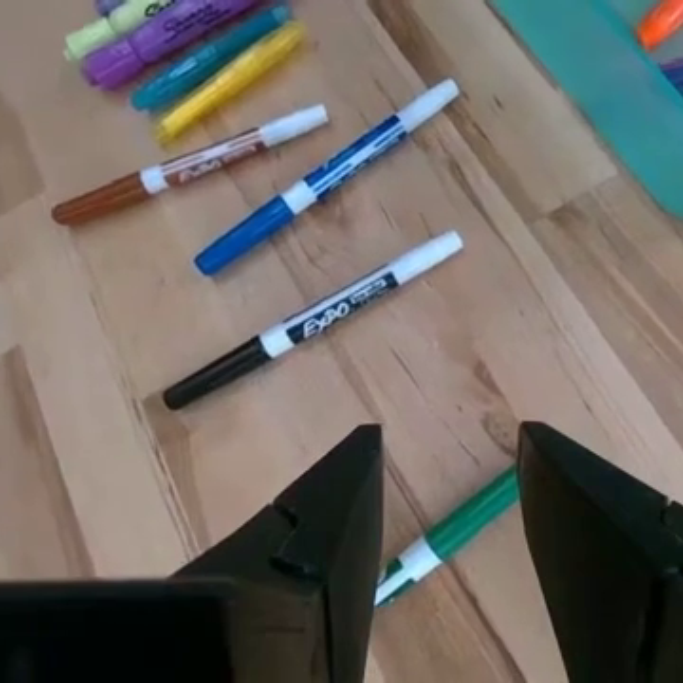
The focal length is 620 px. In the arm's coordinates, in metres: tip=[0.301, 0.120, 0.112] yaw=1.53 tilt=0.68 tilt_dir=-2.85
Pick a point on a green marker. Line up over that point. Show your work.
Green marker: pixel (458, 526)
Where the gripper would land: (513, 484)
Offset right in the picture ≈ -0.018 m
Offset up in the picture ≈ -0.015 m
Picture right, in the arm's axes = (cos(yaw), sin(yaw)) = (cos(1.53), sin(1.53)) = (0.041, 0.999)
Picture up, in the arm's axes = (-sin(yaw), cos(yaw)) = (-0.999, 0.041)
Move = offset right · picture right + offset up · picture up = -0.018 · (0.041, 0.999) + (-0.015) · (-0.999, 0.041) = (0.014, -0.019) m
Target = tip + move = (0.301, 0.120) + (0.014, -0.019) = (0.315, 0.101) m
Distance to move = √(0.014² + (-0.019)²) = 0.024 m
Lined up before the move (within 0.02 m)? 0.024 ≥ 0.02, so no
